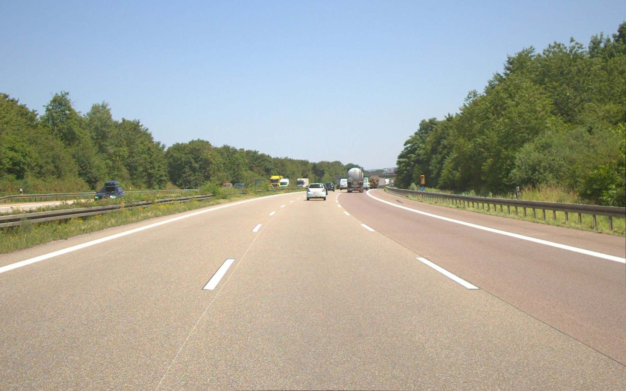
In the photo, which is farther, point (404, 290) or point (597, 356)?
point (404, 290)

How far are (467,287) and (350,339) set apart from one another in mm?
5904

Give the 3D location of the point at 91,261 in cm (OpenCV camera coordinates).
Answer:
(-434, 137, 2209)

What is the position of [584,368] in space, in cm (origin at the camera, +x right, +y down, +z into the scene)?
(227, 146, 928)

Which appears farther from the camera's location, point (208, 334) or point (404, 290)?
point (404, 290)

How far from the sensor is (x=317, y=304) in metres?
14.1

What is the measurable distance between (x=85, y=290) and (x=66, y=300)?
127 centimetres

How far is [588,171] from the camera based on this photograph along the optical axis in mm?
60342

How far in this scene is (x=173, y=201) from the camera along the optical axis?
62082 mm

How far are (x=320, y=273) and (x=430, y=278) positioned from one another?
212 centimetres

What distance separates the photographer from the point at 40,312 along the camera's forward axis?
13.3 m

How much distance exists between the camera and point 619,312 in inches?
523

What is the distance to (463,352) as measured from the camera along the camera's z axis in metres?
10.2

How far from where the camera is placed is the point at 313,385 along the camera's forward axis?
28.1 feet

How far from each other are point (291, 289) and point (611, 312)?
4806mm

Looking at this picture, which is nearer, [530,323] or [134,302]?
[530,323]

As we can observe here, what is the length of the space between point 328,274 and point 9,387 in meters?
10.6

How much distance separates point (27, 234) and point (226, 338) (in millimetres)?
21154

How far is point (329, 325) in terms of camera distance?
39.7 feet

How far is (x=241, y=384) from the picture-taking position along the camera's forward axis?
8.65 metres

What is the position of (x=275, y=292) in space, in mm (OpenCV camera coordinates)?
(-510, 1414, 15809)

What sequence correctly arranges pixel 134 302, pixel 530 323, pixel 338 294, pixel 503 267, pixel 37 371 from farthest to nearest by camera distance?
1. pixel 503 267
2. pixel 338 294
3. pixel 134 302
4. pixel 530 323
5. pixel 37 371

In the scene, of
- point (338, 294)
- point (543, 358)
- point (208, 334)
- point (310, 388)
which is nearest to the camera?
point (310, 388)
